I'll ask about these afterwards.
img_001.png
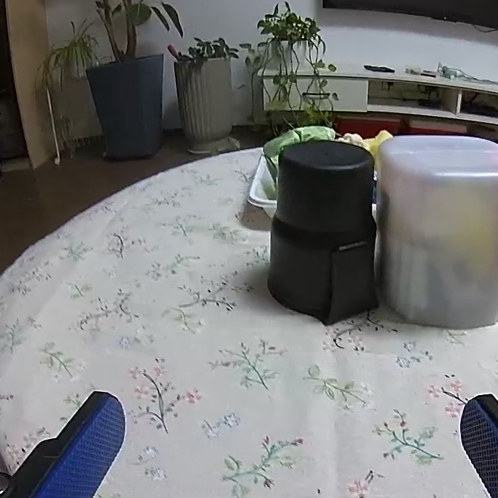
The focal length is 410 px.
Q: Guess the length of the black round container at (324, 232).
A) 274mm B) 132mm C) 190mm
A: B
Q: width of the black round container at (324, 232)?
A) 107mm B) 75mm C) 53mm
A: B
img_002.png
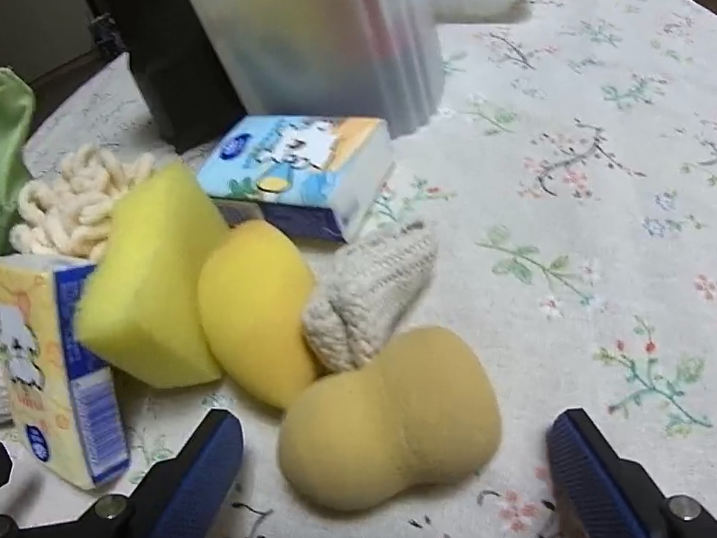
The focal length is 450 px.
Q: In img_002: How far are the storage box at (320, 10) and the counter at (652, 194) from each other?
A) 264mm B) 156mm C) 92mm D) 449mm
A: B
